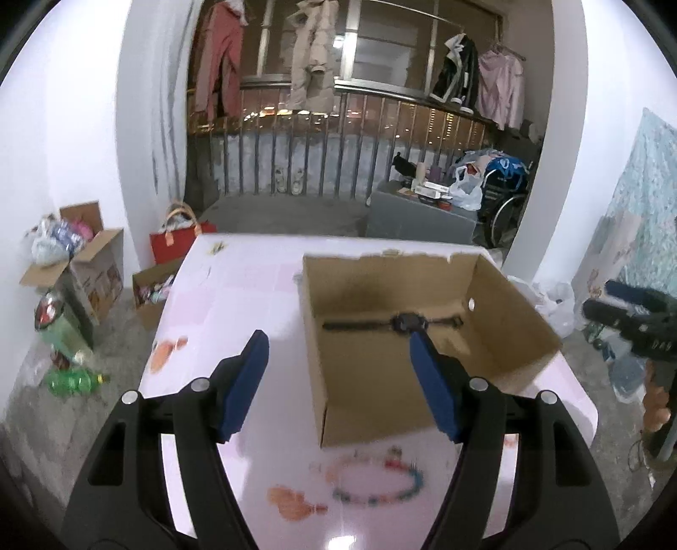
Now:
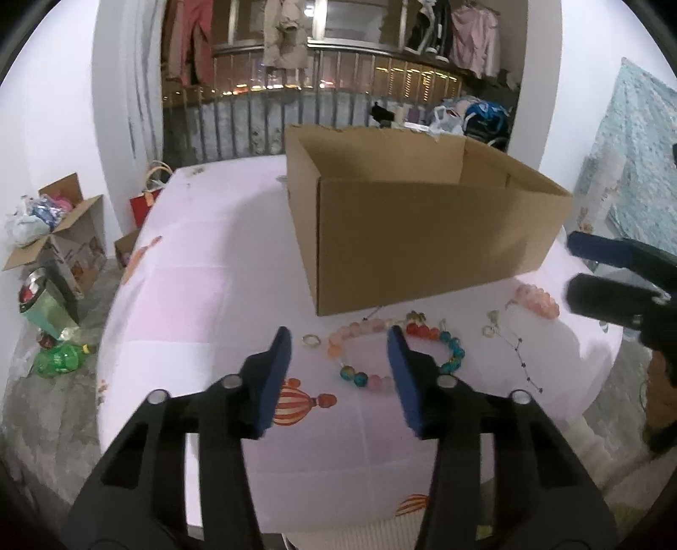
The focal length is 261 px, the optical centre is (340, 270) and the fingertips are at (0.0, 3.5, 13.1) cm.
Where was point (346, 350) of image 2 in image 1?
[338, 476]
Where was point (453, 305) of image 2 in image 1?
[427, 441]
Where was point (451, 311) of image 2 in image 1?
[424, 445]
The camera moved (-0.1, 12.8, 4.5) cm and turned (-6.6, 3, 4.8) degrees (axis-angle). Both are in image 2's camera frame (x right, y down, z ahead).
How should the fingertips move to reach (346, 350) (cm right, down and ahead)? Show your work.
Match in image 1: (338, 476)
Lens distortion: too large to triangulate
Depth ≈ 18.3 cm
Right of the camera ≈ 0.5 cm
Down from the camera ≈ 5.8 cm
From the fingertips = (right, down, depth) − fingertips = (0.5, 5.8, 18.3) − (0.0, 3.5, 13.1) = (0.5, 2.3, 5.2) cm
Would closing now pinch that exact spot? no
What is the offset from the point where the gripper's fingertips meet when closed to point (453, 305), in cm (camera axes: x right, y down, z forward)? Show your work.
Match in image 1: (427, 441)
Lens distortion: too large to triangulate
Depth ≈ 22.2 cm
Right of the camera ≈ 10.4 cm
Down from the camera ≈ 3.2 cm
From the fingertips = (right, down, depth) − fingertips = (10.4, 3.2, 22.2) − (0.0, 3.5, 13.1) = (10.4, -0.3, 9.1) cm
Would closing now pinch that exact spot? no
